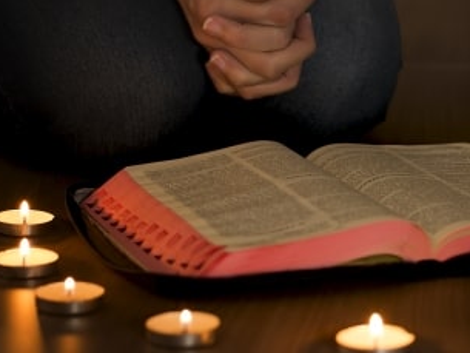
I'd like the real length of the tea light candle at (x=182, y=329), please. Give it in metres. Answer: 0.038 m
What depth does the camera see the open bible at? Give it in metres. Answer: 1.180 m
